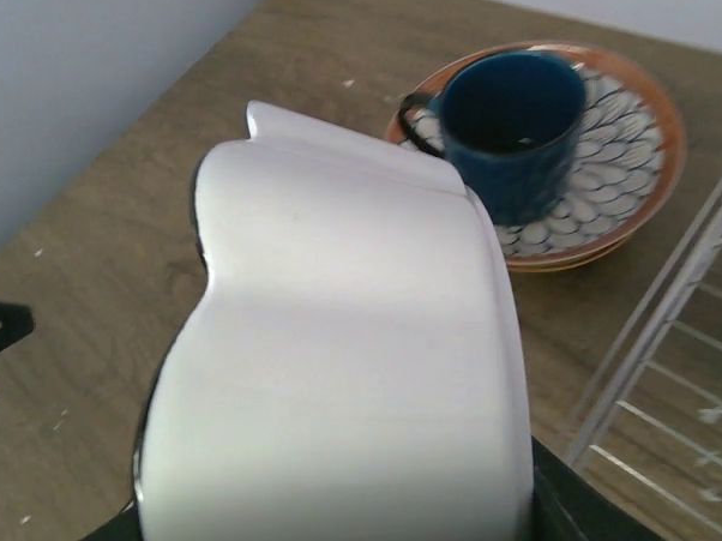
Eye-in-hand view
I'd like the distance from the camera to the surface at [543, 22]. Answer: About 45.6 centimeters from the camera.
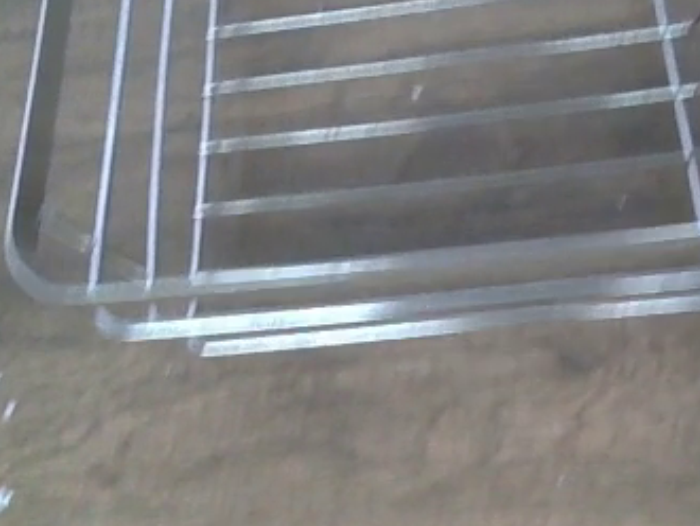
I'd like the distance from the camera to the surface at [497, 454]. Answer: About 30.0 centimeters from the camera.
